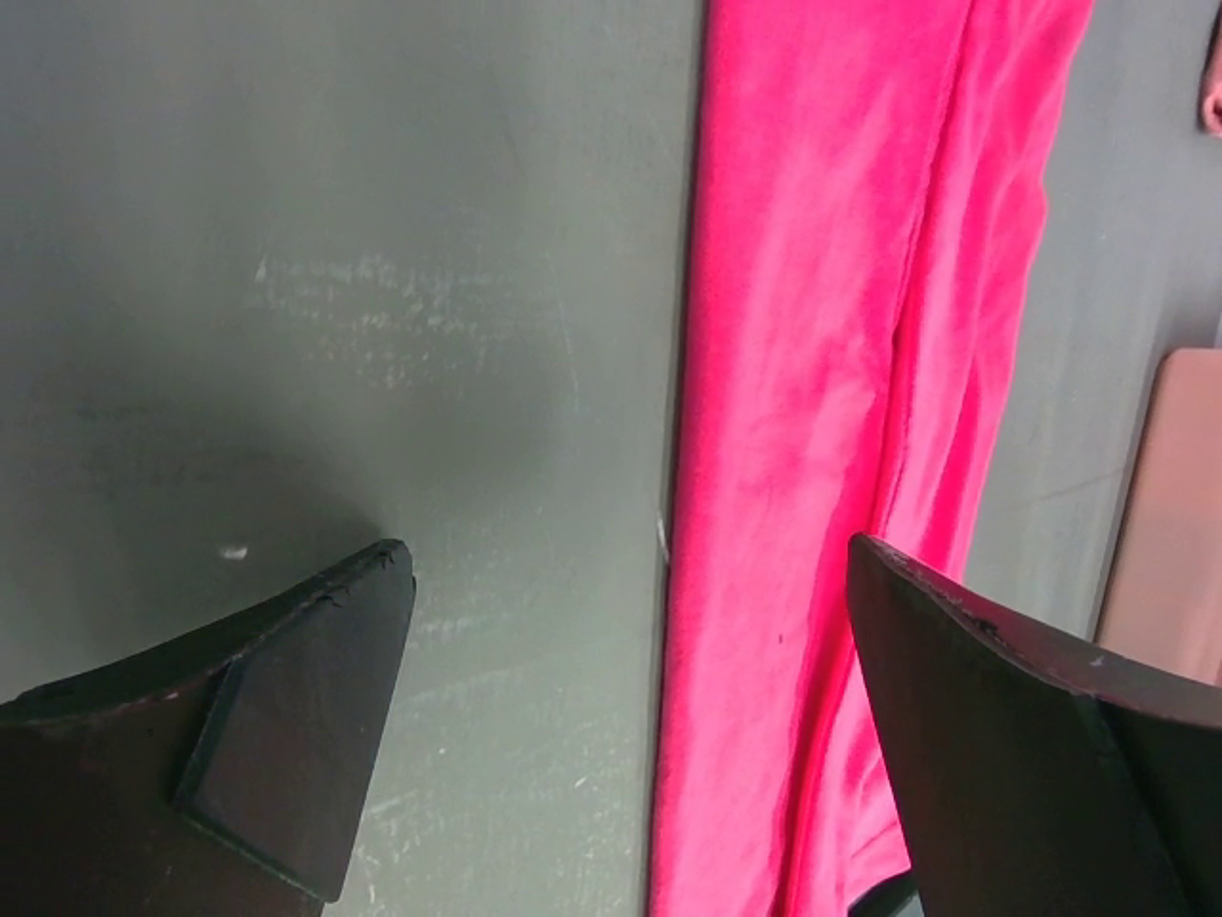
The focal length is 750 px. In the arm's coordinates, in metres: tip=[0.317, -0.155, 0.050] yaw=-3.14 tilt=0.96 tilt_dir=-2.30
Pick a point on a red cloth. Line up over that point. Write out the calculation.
Red cloth: at (875, 132)
Going straight down, the gripper lands at: (521, 518)
Offset right in the picture ~ 0.123 m
Offset up in the picture ~ 0.099 m
Picture right, in the arm's axes = (cos(yaw), sin(yaw)) = (cos(-3.14), sin(-3.14)) = (-1.000, -0.002)
Picture up, in the arm's axes = (-sin(yaw), cos(yaw)) = (0.002, -1.000)
Move = offset right * picture right + offset up * picture up = 0.123 * (-1.000, -0.002) + 0.099 * (0.002, -1.000) = (-0.123, -0.099) m
Target = tip + move = (0.317, -0.155) + (-0.123, -0.099) = (0.194, -0.254) m
Distance to move = sqrt((-0.123)**2 + (-0.099)**2) = 0.158 m
Lined up before moving (within 0.02 m)? 0.158 >= 0.02, so no
